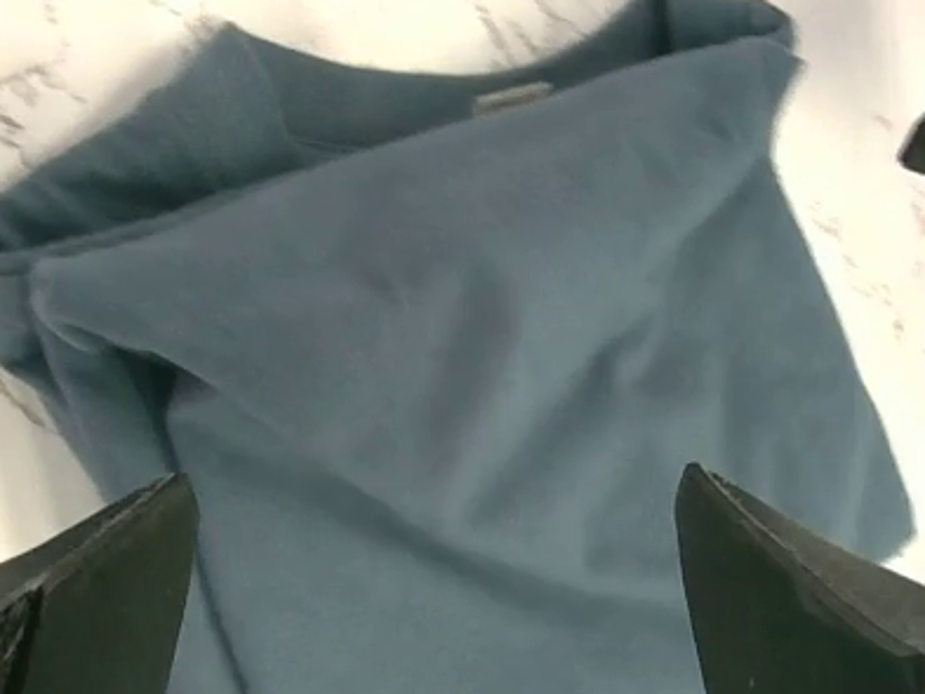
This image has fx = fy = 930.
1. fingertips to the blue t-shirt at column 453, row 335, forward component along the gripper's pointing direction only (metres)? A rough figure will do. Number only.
0.06
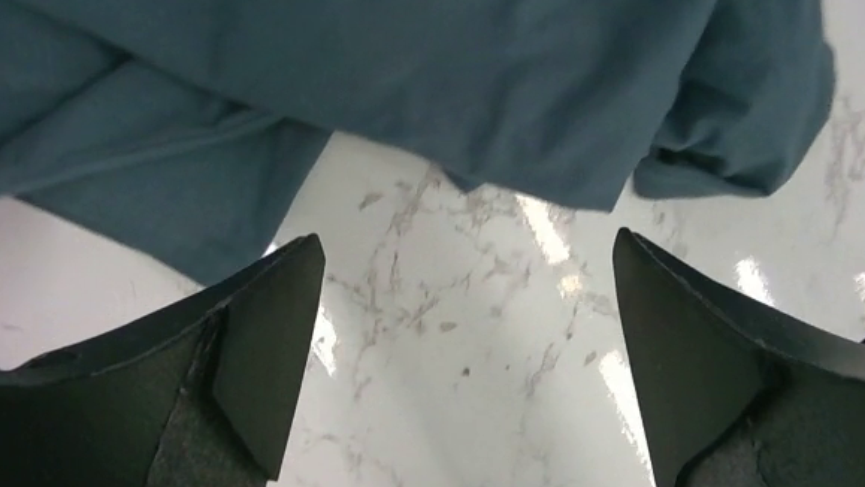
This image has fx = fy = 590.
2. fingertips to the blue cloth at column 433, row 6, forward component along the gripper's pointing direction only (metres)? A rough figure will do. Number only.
0.18
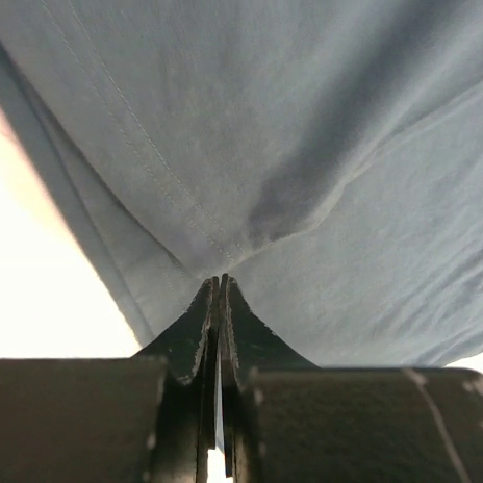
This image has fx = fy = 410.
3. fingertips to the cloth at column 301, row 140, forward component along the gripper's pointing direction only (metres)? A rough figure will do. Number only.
0.05
